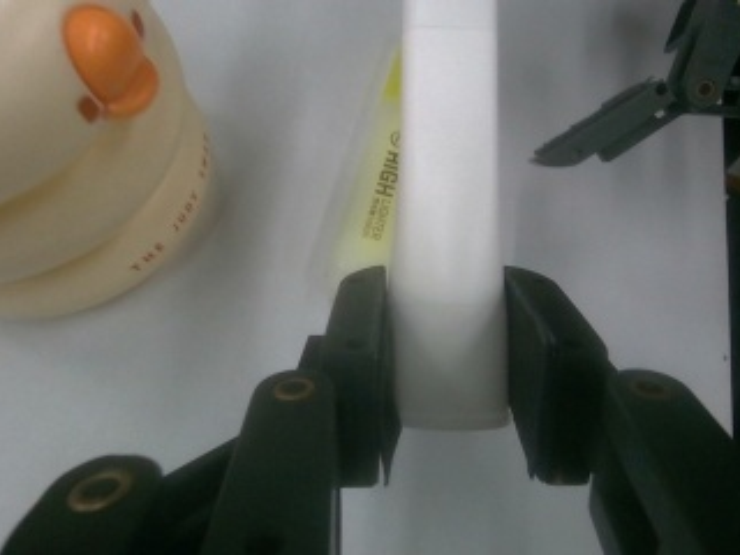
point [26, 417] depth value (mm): 160
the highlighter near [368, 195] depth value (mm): 178
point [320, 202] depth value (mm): 192
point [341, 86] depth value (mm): 210
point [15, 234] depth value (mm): 119
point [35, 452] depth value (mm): 158
